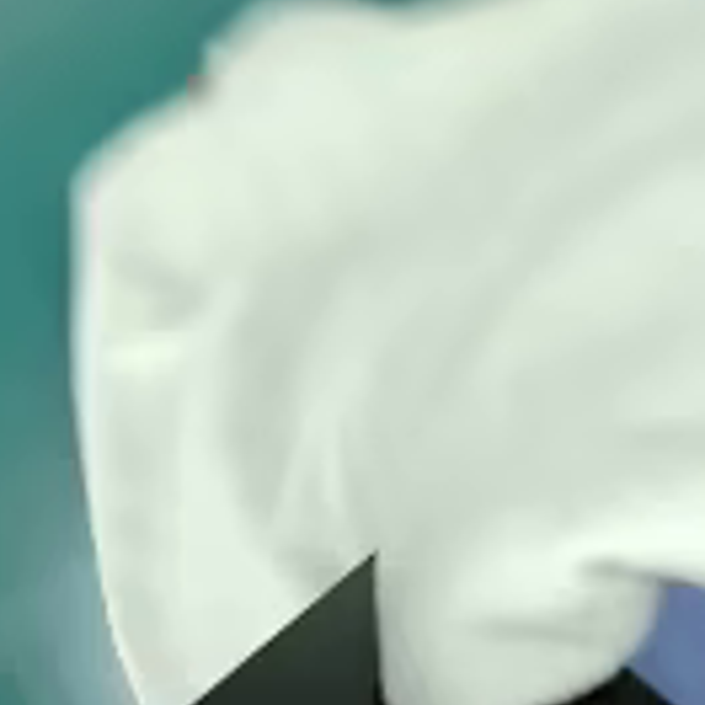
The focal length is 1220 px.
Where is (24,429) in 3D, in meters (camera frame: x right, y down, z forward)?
(-0.122, 0.029, 0.456)

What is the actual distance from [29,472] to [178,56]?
0.162m

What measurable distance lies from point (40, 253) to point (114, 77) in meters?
0.070

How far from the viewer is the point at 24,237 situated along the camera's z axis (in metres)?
0.458

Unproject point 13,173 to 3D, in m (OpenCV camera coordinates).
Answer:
(-0.126, -0.067, 0.460)

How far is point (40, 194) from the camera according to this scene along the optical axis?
0.457 meters

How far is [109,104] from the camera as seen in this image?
0.452 m

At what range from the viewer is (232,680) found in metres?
0.121

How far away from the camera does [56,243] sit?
455mm

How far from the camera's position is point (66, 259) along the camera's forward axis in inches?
17.82

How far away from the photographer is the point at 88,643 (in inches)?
17.63

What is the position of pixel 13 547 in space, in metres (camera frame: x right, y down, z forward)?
(-0.127, 0.073, 0.456)

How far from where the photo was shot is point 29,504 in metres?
0.455

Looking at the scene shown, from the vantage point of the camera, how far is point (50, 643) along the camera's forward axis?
451mm

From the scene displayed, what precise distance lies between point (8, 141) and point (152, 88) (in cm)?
5.9
